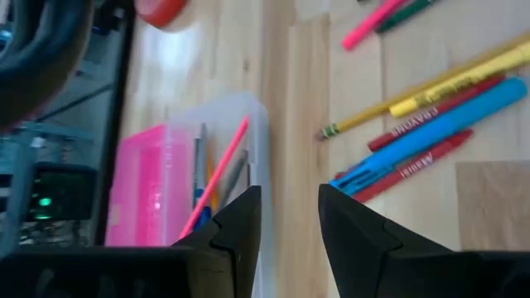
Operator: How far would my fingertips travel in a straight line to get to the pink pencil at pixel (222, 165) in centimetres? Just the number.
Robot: 17.6
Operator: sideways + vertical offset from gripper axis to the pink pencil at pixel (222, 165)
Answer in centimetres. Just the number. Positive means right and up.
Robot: (-5.6, -5.3)
